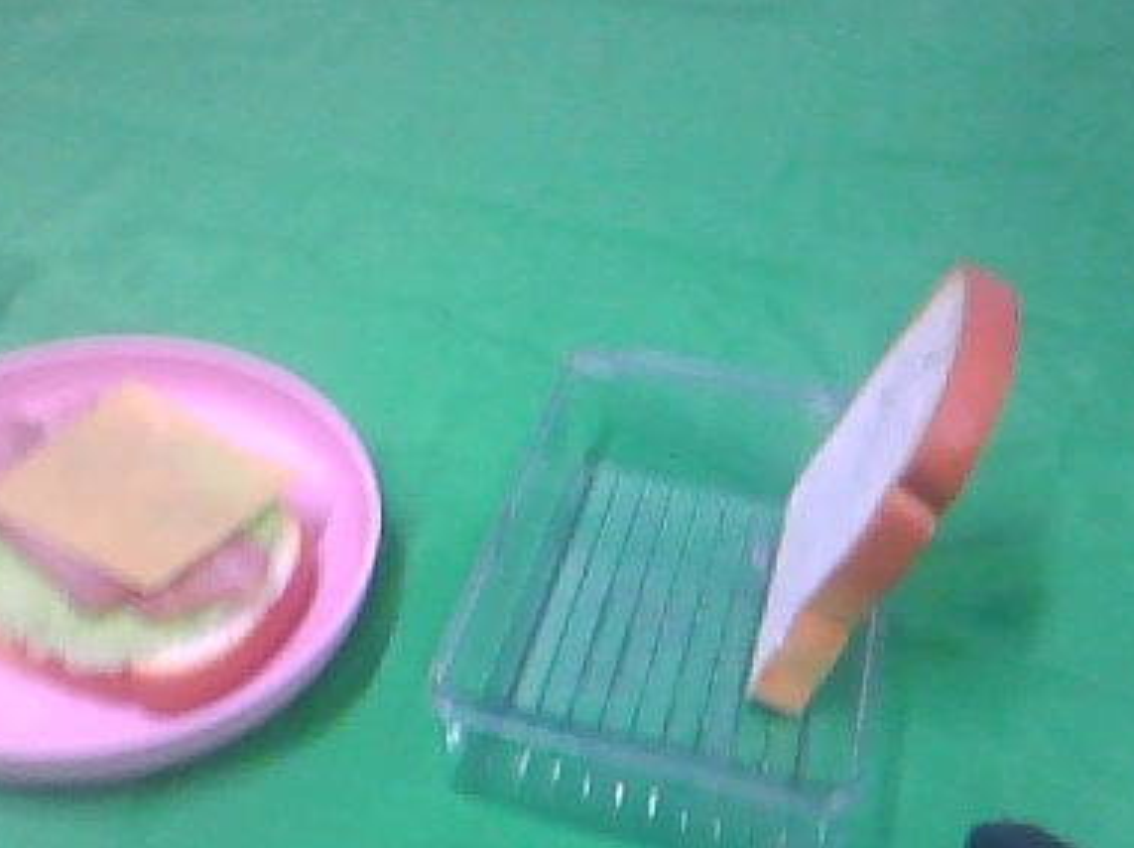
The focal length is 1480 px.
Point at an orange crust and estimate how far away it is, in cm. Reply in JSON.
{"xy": [903, 525], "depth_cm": 44.7}
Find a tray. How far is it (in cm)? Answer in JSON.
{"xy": [596, 644], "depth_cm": 53.2}
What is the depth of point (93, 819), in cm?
47.2
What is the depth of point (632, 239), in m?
0.739
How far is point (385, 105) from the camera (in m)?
0.836
